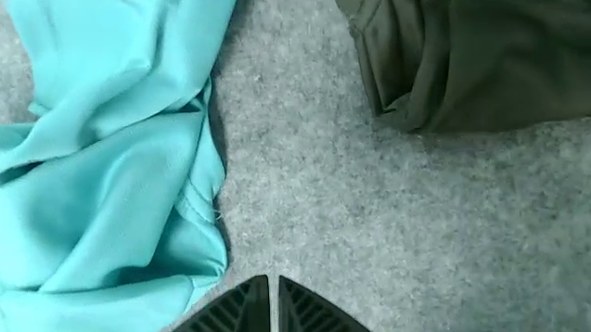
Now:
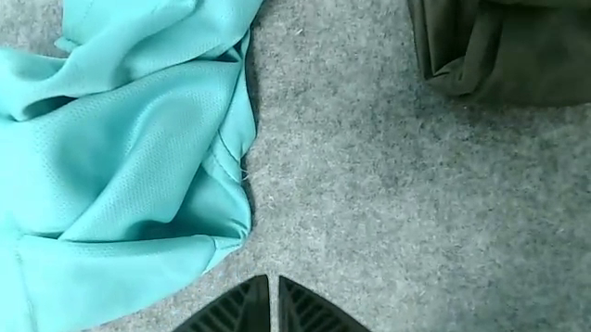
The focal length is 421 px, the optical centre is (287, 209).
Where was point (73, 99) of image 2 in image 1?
[42, 163]
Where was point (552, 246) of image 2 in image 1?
[519, 262]
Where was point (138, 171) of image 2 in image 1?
[111, 221]
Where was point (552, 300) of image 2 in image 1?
[525, 315]
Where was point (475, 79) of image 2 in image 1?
[424, 111]
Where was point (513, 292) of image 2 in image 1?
[486, 310]
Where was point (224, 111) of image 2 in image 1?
[192, 157]
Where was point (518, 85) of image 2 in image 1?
[466, 113]
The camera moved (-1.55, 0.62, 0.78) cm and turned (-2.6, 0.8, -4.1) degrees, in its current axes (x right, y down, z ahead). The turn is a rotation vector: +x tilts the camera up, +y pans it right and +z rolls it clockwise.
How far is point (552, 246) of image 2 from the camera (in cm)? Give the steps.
Same point in image 1: (519, 262)
Lens distortion: small
Corrected for the turn = (519, 262) rotated by (2.6, -0.8, 4.1) degrees = (507, 258)
Disparity in x = 507 - 552 = -45 px
Pixels from centre = 507 - 287 = 220 px
Depth = (focal length * move right - pixels from centre * move ahead) / disparity = (421 * (-1.55) - 220 * 0.78) / (-45) = (-652.55 - 171.6) / (-45) = -824.15 / (-45) = 18.3 cm
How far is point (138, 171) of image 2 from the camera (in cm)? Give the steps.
Same point in image 1: (111, 221)
Lens distortion: small
Corrected for the turn = (111, 221) rotated by (2.6, -0.8, 4.1) degrees = (104, 189)
Disparity in x = 104 - 138 = -34 px
Pixels from centre = 104 - 287 = -183 px
Depth = (focal length * move right - pixels from centre * move ahead) / disparity = (421 * (-1.55) - (-183) * 0.78) / (-34) = (-652.55 - (-142.74)) / (-34) = -509.81 / (-34) = 15.0 cm
